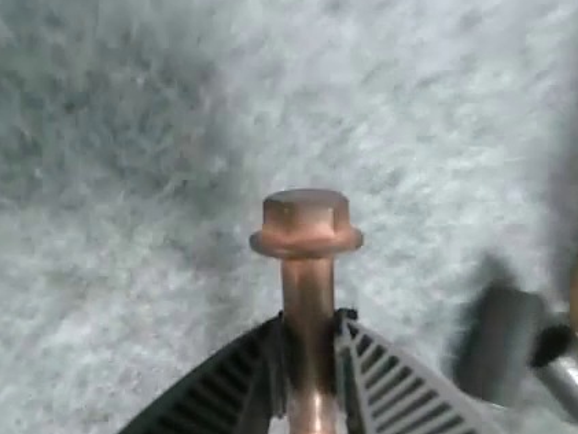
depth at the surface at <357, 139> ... 182 millimeters
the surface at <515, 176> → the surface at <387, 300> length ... 59 millimeters
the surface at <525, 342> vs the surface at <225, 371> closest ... the surface at <225, 371>
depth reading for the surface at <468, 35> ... 193 millimeters
